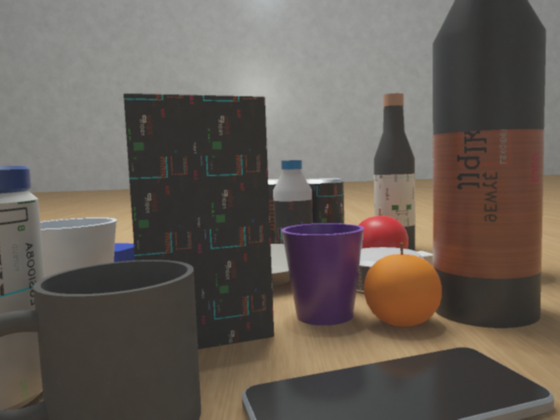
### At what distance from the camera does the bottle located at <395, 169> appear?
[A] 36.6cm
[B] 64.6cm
[B]

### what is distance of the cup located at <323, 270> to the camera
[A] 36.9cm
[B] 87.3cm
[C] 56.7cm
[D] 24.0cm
[A]

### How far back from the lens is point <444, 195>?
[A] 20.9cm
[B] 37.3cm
[B]

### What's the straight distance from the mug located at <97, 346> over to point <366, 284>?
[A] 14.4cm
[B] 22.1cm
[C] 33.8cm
[B]

